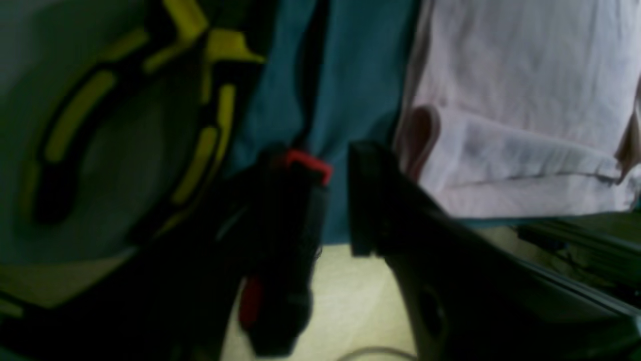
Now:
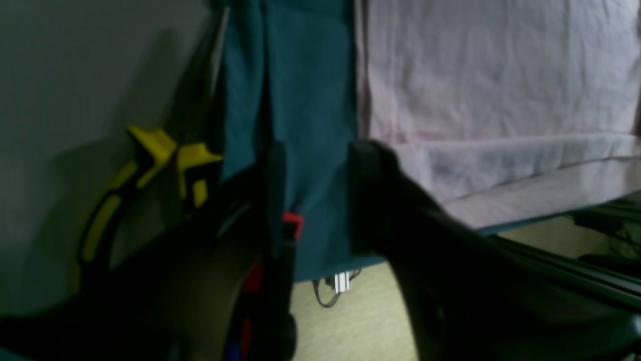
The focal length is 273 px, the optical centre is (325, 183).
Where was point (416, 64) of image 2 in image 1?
[473, 24]
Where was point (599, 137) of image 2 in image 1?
[592, 152]
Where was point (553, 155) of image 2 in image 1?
[558, 159]
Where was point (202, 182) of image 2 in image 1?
[231, 89]
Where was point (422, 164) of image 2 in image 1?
[459, 136]
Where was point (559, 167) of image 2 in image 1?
[557, 173]
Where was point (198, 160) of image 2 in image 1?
[233, 54]
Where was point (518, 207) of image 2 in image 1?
[520, 204]
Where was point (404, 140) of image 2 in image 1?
[446, 107]
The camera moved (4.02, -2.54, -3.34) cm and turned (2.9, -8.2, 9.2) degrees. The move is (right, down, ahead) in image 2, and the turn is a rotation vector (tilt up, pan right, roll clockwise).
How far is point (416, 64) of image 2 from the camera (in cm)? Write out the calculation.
In image 1: (473, 24)
Lens distortion: small
Without the rotation = (473, 24) rotated by (-2.9, 8.2, -9.2) degrees = (493, 4)
Shift in x = 493 − 416 = 77 px
Pixels from centre = 493 − 325 = 168 px
Depth = (focal length × move right − pixels from centre × move ahead) / shift = (273 × 4.02 − 168 × (-3.34)) / 77 = (1097.46 − (-561.12)) / 77 = 1658.58 / 77 = 21.5 cm
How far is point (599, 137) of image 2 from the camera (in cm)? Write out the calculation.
In image 1: (592, 152)
Lens distortion: small
Without the rotation = (592, 152) rotated by (-2.9, 8.2, -9.2) degrees = (669, 109)
Shift in x = 669 − 599 = 70 px
Pixels from centre = 669 − 325 = 344 px
Depth = (focal length × move right − pixels from centre × move ahead) / shift = (273 × 4.02 − 344 × (-3.34)) / 70 = (1097.46 − (-1148.96)) / 70 = 2246.42 / 70 = 32.1 cm
